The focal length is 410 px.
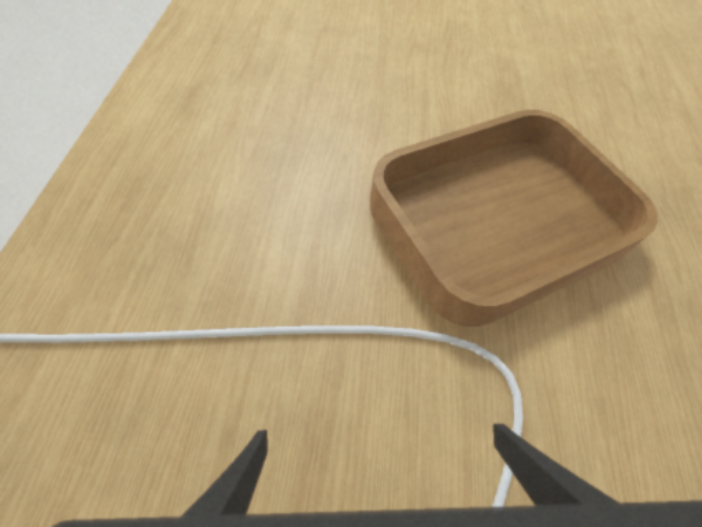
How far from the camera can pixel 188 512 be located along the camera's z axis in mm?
83

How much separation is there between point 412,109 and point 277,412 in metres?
0.300

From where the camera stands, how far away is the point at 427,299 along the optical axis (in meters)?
0.289

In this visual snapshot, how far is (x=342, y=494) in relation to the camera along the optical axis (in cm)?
22.5

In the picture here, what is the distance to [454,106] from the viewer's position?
40.6cm

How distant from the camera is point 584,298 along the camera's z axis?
0.986 ft

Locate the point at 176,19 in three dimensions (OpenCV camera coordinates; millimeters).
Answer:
(-191, -266, 453)

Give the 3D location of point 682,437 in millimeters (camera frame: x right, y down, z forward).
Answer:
(202, 106, 253)

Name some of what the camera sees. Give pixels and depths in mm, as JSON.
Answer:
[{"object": "tray", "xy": [505, 213], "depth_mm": 334}]

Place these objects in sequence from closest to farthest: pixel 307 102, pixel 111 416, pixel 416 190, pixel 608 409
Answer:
pixel 111 416, pixel 608 409, pixel 416 190, pixel 307 102

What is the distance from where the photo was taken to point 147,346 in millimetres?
261

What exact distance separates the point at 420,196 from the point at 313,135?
0.374 ft

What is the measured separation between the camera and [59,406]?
0.785ft

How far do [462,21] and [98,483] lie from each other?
553 millimetres

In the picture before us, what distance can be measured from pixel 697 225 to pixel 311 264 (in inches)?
12.63

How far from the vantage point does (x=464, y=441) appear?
0.800ft

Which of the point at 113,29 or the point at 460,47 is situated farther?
the point at 113,29
